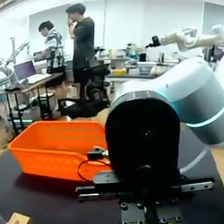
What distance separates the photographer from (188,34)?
7.422 feet

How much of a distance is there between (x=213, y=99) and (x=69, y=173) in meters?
0.342

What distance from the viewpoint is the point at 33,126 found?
0.537m

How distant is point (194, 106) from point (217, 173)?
0.826ft

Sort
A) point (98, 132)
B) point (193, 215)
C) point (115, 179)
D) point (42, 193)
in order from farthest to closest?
1. point (98, 132)
2. point (42, 193)
3. point (193, 215)
4. point (115, 179)

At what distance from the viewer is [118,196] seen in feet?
0.522

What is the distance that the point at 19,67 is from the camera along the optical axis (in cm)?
207.8

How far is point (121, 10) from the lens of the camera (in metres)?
4.543

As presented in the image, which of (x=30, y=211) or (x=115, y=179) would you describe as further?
(x=30, y=211)

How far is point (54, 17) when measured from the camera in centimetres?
506.1

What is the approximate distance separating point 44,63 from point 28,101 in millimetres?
2072

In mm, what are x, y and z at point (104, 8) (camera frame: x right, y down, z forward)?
(-394, -2935, 4640)

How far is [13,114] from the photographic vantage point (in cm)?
241.8

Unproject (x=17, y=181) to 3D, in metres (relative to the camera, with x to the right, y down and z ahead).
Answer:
(-0.266, 0.164, 0.429)

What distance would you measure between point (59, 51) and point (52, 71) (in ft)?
1.026

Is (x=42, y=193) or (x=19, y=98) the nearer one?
(x=42, y=193)

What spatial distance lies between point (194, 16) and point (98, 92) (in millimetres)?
3872

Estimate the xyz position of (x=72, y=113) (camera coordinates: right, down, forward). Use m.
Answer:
(-0.404, 0.005, 1.886)

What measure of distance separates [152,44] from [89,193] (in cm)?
176.3

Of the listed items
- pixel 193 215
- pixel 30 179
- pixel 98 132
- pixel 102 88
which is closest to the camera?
pixel 193 215

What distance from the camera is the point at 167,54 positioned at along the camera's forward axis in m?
4.061

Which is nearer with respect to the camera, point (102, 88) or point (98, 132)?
point (98, 132)

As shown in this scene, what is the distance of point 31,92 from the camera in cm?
328.3
